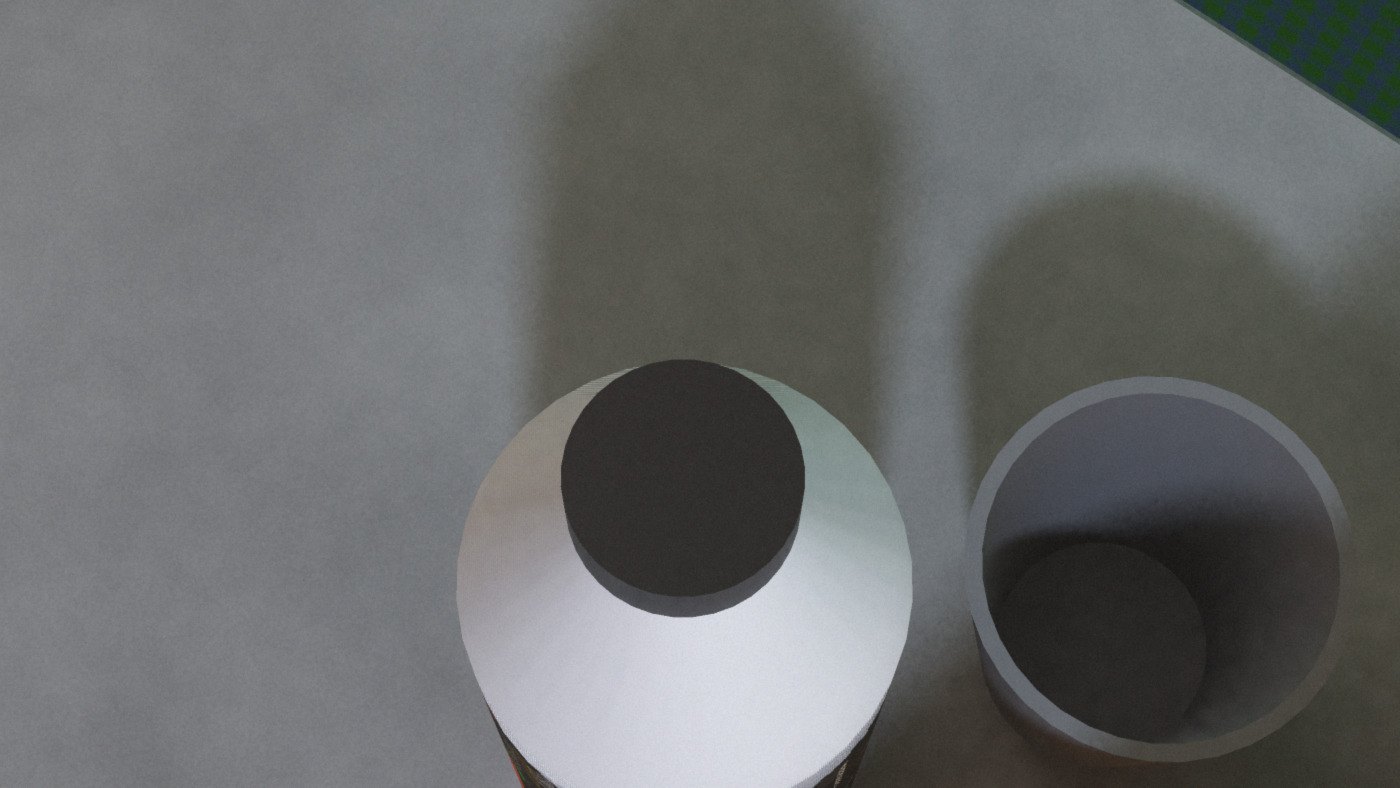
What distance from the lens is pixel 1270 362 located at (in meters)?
0.57

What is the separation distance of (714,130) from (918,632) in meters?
0.11

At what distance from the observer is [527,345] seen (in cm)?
57.3

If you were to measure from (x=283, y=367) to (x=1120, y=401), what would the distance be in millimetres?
174

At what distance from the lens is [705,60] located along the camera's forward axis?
1.933 ft

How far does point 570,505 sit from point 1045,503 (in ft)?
0.63

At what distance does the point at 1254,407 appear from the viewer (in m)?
0.49

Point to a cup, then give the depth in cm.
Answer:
(1156,574), 55.7 cm

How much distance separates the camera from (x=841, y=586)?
1.281ft

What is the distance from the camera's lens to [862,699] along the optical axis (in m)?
0.41

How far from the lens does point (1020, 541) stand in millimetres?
534

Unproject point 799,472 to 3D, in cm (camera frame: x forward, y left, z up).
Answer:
(35.3, -1.2, -1.0)

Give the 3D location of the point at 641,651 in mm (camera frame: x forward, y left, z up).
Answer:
(378, 8, -34)

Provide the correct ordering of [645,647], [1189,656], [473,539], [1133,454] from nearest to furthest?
[645,647], [473,539], [1133,454], [1189,656]

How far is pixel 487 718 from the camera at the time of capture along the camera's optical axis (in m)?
0.55

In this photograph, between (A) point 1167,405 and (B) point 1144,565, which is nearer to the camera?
(A) point 1167,405

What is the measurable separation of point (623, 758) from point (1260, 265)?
0.758 ft

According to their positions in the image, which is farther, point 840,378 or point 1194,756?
point 840,378
